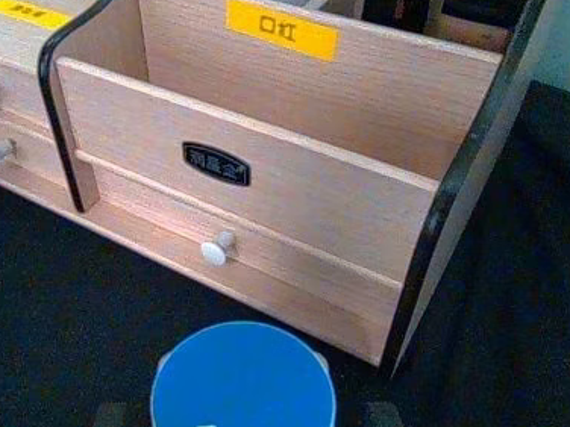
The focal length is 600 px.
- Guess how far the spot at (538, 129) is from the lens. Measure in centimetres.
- Depth: 35.9 centimetres.
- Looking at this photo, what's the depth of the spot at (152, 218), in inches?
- 11.2 inches or so.
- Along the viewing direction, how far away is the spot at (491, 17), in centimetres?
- 23.0 centimetres or so.
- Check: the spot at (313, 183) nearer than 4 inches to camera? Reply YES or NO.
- NO
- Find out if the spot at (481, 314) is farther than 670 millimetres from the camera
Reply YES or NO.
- NO
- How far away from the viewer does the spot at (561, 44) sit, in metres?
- Roughly 0.388 metres.
